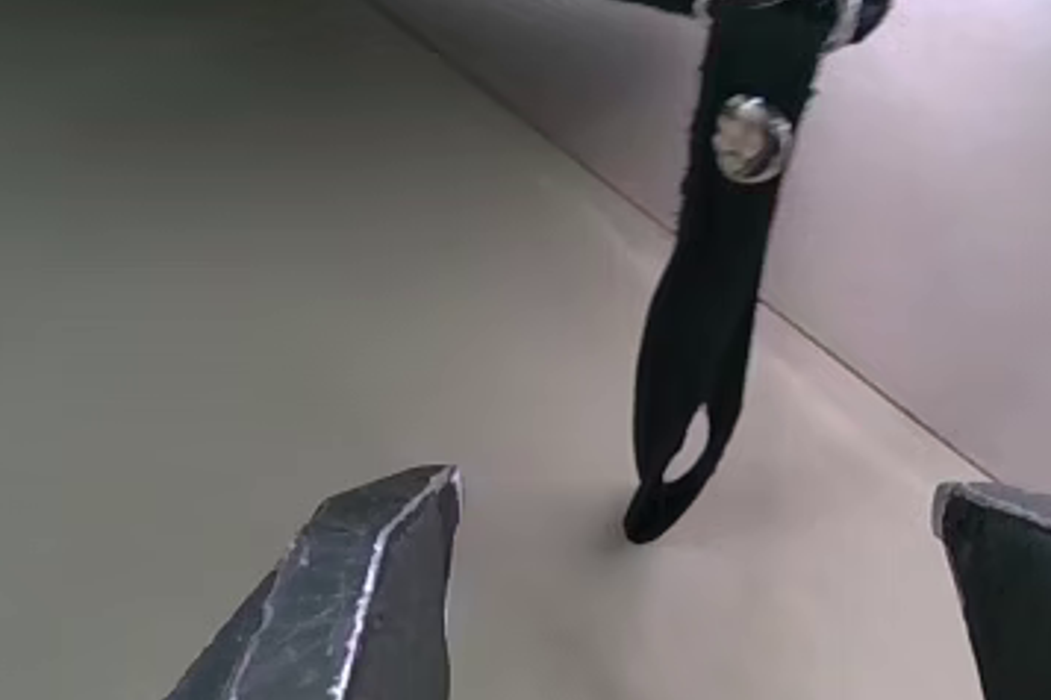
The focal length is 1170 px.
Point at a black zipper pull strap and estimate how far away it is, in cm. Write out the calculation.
Position in the image: (766, 45)
Edges: (644, 542), (775, 4)
Apparent size = sqrt((775 - 644)^2 + (542 - 4)^2) = 554 px
Real size ≈ 5.7 cm
Distance from the camera = focal length * real size / apparent size = 1170 * 5.7 / 554 = 12.0 cm
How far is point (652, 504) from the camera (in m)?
0.124
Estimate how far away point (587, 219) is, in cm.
15.7
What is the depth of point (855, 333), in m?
0.150
